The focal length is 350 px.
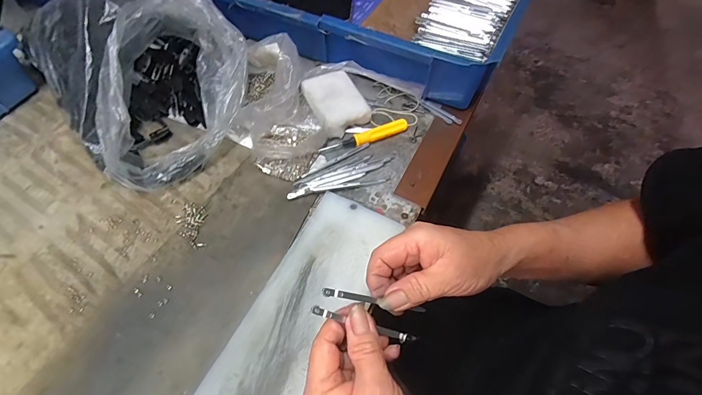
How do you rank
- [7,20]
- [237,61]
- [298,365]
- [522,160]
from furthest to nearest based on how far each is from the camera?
[522,160], [7,20], [237,61], [298,365]

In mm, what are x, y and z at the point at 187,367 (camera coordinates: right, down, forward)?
(-136, 141, 289)

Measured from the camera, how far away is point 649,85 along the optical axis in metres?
1.316

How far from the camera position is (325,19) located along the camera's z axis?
0.420 m

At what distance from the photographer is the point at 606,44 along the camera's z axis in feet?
4.487

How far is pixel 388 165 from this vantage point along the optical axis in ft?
1.317

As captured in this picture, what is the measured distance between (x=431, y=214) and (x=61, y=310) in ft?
2.938

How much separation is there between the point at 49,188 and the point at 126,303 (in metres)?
0.178

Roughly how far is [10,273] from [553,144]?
1384mm

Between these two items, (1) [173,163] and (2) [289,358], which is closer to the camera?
(2) [289,358]

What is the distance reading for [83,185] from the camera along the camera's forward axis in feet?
1.262

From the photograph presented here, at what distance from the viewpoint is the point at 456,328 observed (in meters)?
0.374

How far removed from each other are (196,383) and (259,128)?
27.0 cm

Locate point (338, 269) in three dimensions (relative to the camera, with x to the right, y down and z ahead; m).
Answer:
(-0.012, 0.067, 0.326)

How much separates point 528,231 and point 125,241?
14.87 inches

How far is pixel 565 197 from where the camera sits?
1086 millimetres

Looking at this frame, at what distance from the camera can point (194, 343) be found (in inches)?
11.78

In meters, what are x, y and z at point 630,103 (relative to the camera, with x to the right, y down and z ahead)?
(1.035, -0.350, 1.288)

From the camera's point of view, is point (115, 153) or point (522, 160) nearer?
point (115, 153)

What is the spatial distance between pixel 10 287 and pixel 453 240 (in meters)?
0.401

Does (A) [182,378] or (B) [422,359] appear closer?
(A) [182,378]

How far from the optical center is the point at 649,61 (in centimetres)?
135.8

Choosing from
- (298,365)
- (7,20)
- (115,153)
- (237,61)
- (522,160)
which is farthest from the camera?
(522,160)
